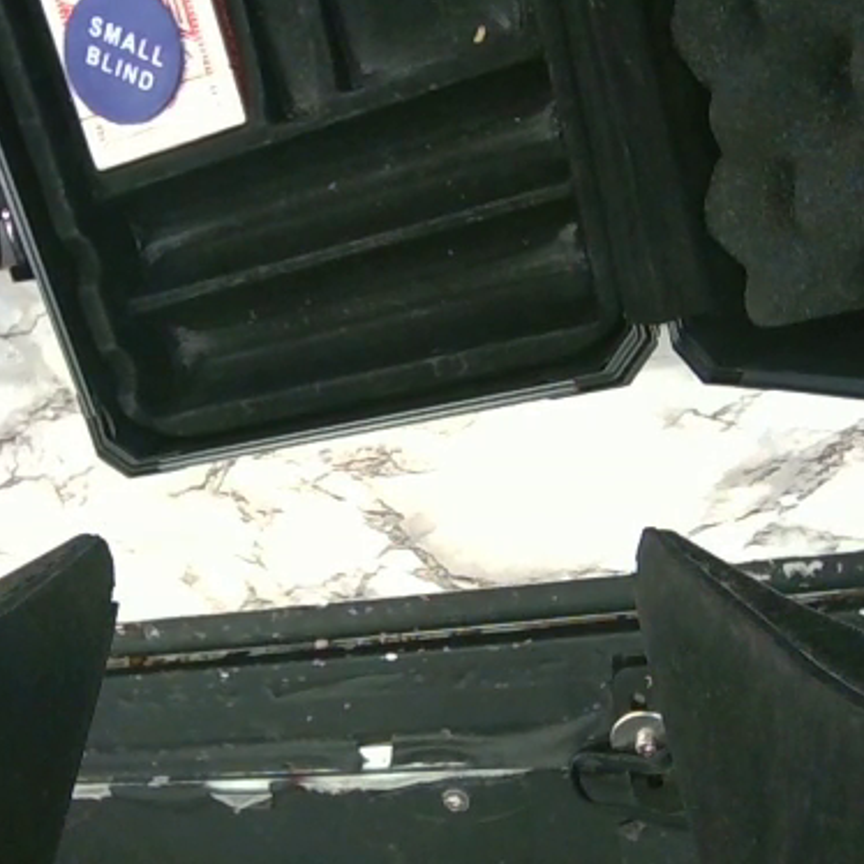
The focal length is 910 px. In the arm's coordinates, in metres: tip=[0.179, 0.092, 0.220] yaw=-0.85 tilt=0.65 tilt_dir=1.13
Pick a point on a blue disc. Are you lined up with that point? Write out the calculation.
Blue disc: at (121, 35)
Spot straight below the gripper: (541, 358)
Error right in the image ~ -0.153 m
Error up in the image ~ 0.111 m
Image right, in the arm's axes = (cos(yaw), sin(yaw)) = (cos(-0.85), sin(-0.85)) = (0.660, -0.751)
Image up, in the arm's axes = (-sin(yaw), cos(yaw)) = (0.751, 0.660)
Move = error right * image right + error up * image up = -0.153 * (0.660, -0.751) + 0.111 * (0.751, 0.660) = (-0.018, 0.188) m
New position = tip + move = (0.179, 0.092) + (-0.018, 0.188) = (0.161, 0.280) m
Distance to move = sqrt((-0.018)**2 + 0.188**2) = 0.189 m
Lined up (within 0.02 m)? 0.189 >= 0.02, so no
